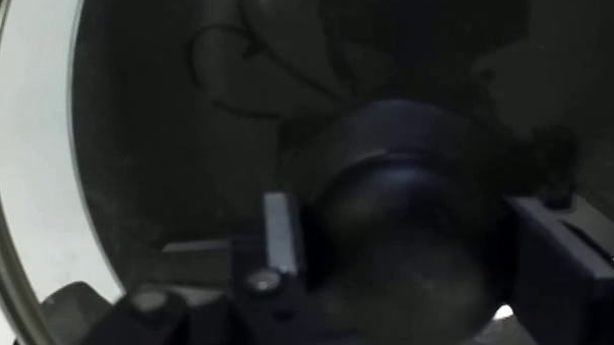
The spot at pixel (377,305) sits 15.8 centimetres from the camera.
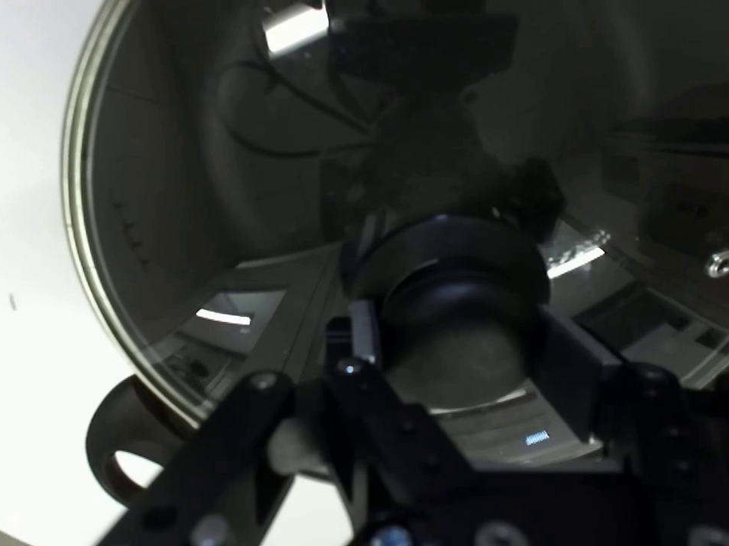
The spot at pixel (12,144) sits 28.4 centimetres from the camera.
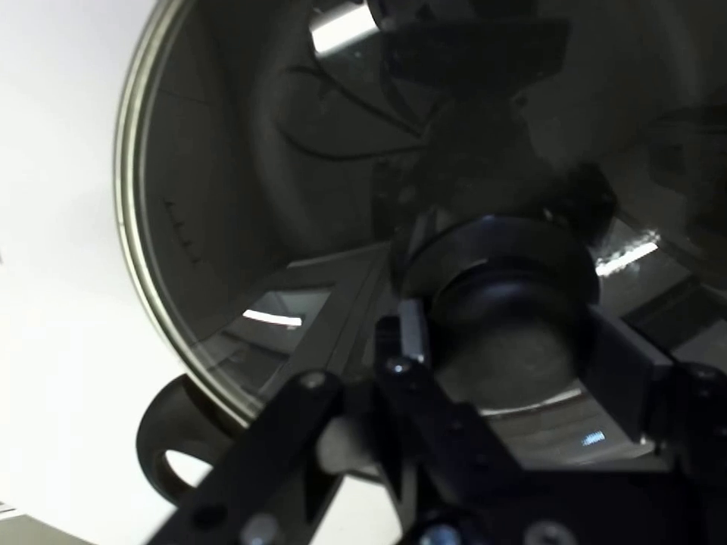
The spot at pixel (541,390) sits 15.8 centimetres from the camera.
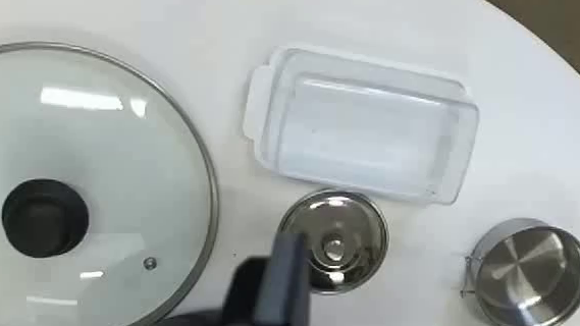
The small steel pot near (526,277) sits 56.4 centimetres from the camera.
